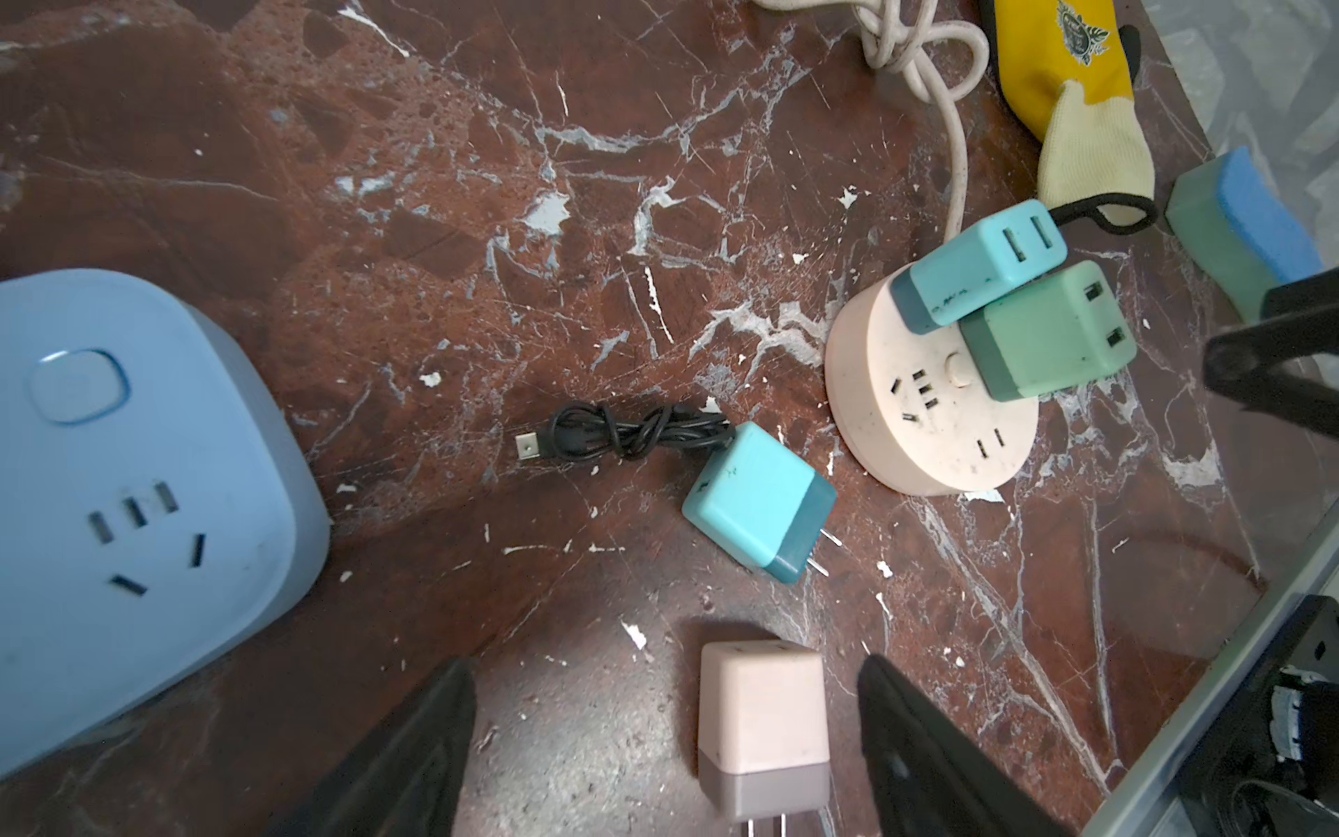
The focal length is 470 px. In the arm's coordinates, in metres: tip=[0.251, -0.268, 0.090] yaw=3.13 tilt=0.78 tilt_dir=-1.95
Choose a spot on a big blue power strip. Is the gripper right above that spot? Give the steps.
Big blue power strip: at (130, 507)
Where the gripper would land: (591, 621)
Gap right in the image ≈ -0.116 m
Gap up in the image ≈ 0.034 m
Image right, in the arm's axes = (cos(yaw), sin(yaw)) = (cos(3.13), sin(3.13)) = (-1.000, 0.012)
Image up, in the arm's axes = (-sin(yaw), cos(yaw)) = (-0.012, -1.000)
Move = gap right * image right + gap up * image up = -0.116 * (-1.000, 0.012) + 0.034 * (-0.012, -1.000) = (0.116, -0.035) m
Target = tip + move = (0.251, -0.268) + (0.116, -0.035) = (0.367, -0.303) m
Length of the move = sqrt(0.116^2 + (-0.035)^2) = 0.121 m
Lined up (within 0.02 m)? 0.121 >= 0.02, so no
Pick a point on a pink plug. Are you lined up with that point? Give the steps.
Pink plug: at (761, 716)
Where the gripper would land: (591, 621)
Gap right in the image ≈ 0.053 m
Gap up in the image ≈ -0.027 m
Image right, in the arm's axes = (cos(yaw), sin(yaw)) = (cos(3.13), sin(3.13)) = (-1.000, 0.012)
Image up, in the arm's axes = (-sin(yaw), cos(yaw)) = (-0.012, -1.000)
Move = gap right * image right + gap up * image up = 0.053 * (-1.000, 0.012) + (-0.027) * (-0.012, -1.000) = (-0.053, 0.028) m
Target = tip + move = (0.251, -0.268) + (-0.053, 0.028) = (0.198, -0.240) m
Length of the move = sqrt((-0.053)^2 + 0.028^2) = 0.060 m
Lined up (within 0.02 m)? 0.060 >= 0.02, so no
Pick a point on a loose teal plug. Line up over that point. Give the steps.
Loose teal plug: at (758, 500)
Where the gripper would land: (591, 621)
Gap right in the image ≈ 0.055 m
Gap up in the image ≈ 0.039 m
Image right, in the arm's axes = (cos(yaw), sin(yaw)) = (cos(3.13), sin(3.13)) = (-1.000, 0.012)
Image up, in the arm's axes = (-sin(yaw), cos(yaw)) = (-0.012, -1.000)
Move = gap right * image right + gap up * image up = 0.055 * (-1.000, 0.012) + 0.039 * (-0.012, -1.000) = (-0.055, -0.038) m
Target = tip + move = (0.251, -0.268) + (-0.055, -0.038) = (0.196, -0.306) m
Length of the move = sqrt((-0.055)^2 + (-0.038)^2) = 0.067 m
Lined up before moving (within 0.02 m)? 0.067 >= 0.02, so no
